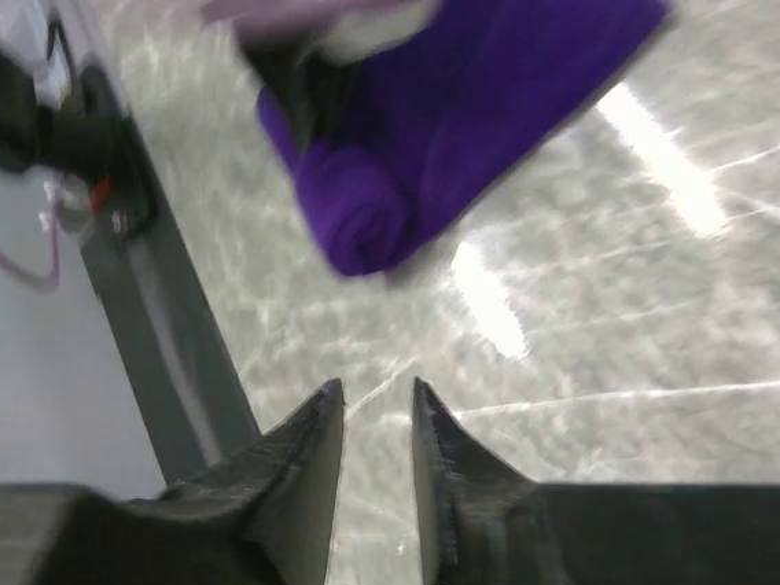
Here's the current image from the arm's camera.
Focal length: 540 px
How much further along its pointing direction must the tool tip go to reach the level of the purple towel near (446, 109)? I need it in cm. Reply in plain English. In the pointing direction, the distance still to close between the jaws and the purple towel near (446, 109) is 23.2cm.
is it lined up with the purple towel near (446, 109) within 3.8cm or not
(Y/N) N
